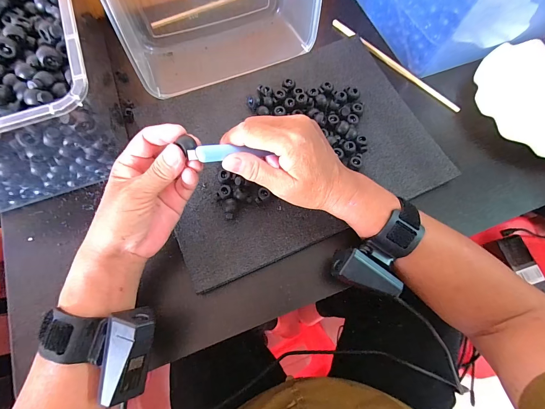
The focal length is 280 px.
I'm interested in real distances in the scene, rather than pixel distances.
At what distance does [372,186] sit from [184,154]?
0.582 feet

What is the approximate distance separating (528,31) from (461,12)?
0.609 ft

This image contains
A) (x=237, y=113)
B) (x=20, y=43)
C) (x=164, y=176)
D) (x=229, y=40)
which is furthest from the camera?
(x=229, y=40)

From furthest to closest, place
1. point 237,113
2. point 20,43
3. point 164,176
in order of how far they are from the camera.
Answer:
1. point 237,113
2. point 20,43
3. point 164,176

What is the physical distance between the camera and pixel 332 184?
258mm

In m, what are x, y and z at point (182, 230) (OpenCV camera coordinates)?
(-0.100, 0.029, 0.315)

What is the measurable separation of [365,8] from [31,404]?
24.08 inches

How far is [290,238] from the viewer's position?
31.4cm

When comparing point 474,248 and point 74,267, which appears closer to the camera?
point 74,267

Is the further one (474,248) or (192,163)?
(474,248)

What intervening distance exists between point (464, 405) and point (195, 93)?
729 millimetres

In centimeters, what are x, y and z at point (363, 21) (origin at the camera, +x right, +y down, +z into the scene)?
(14.5, -29.2, 45.2)

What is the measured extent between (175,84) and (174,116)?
55 mm

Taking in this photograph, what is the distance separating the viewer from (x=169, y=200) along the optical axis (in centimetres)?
27.0

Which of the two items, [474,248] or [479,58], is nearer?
[474,248]

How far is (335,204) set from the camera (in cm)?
26.6

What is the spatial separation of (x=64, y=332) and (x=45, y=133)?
0.543 feet

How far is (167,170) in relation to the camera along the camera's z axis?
0.232 meters

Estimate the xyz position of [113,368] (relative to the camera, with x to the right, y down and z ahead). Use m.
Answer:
(-0.122, 0.125, 0.217)

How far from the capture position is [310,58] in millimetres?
403

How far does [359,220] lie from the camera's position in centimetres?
27.1

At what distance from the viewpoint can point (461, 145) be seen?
0.389m

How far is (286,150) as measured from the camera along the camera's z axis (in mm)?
237
